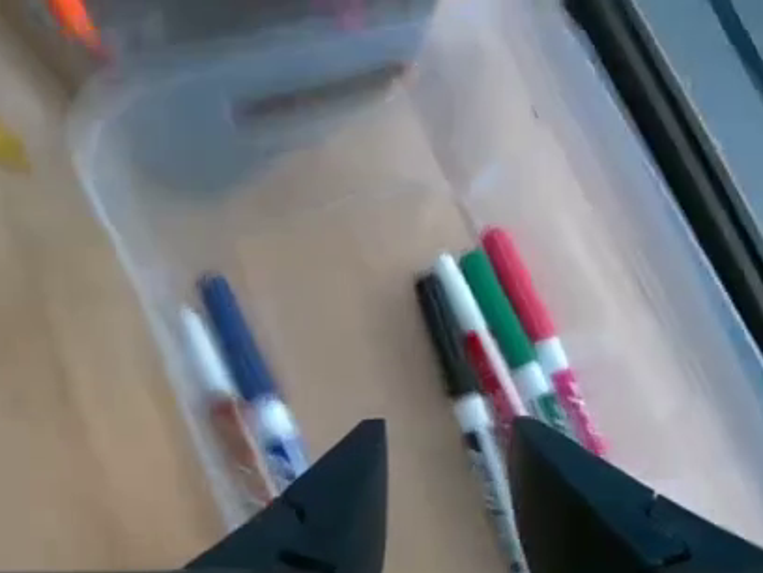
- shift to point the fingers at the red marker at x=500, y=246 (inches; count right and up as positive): [+1.1, +0.4]
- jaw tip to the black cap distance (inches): 4.2
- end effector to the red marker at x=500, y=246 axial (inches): 4.9
